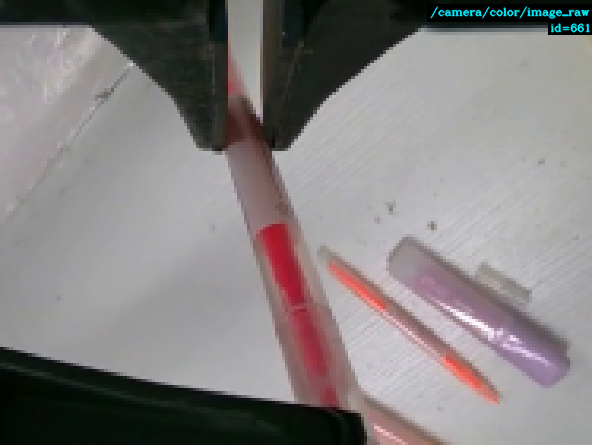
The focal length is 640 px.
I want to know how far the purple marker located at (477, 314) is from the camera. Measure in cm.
about 39.8 cm
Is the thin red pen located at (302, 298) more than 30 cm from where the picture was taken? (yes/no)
no
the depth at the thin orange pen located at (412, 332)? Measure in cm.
about 42.0 cm
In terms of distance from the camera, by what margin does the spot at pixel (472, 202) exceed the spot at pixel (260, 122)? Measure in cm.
about 25.5 cm
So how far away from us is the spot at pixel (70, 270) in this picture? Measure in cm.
about 47.5 cm
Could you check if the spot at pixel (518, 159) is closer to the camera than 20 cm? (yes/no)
no
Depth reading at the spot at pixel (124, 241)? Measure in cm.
about 45.6 cm
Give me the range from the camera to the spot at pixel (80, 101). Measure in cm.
about 43.0 cm
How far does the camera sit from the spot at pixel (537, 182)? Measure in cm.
about 38.1 cm
